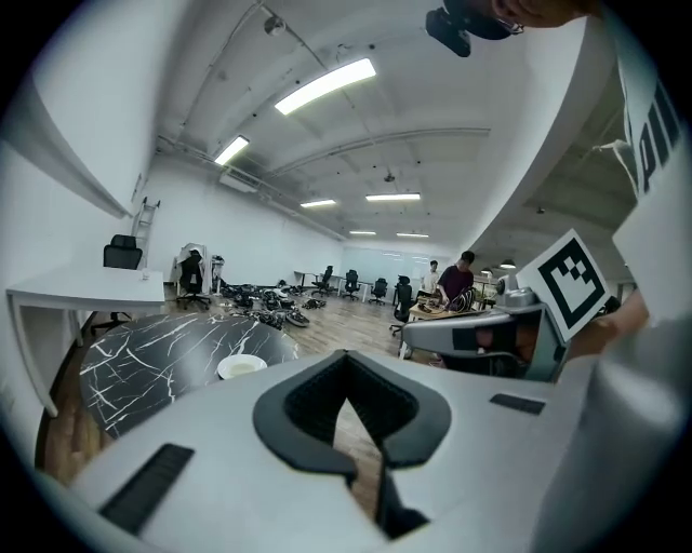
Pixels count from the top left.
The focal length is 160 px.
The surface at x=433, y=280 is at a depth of 3.88 meters.
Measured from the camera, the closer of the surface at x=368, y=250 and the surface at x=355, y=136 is the surface at x=355, y=136.
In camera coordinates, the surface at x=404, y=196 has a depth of 3.27 meters.
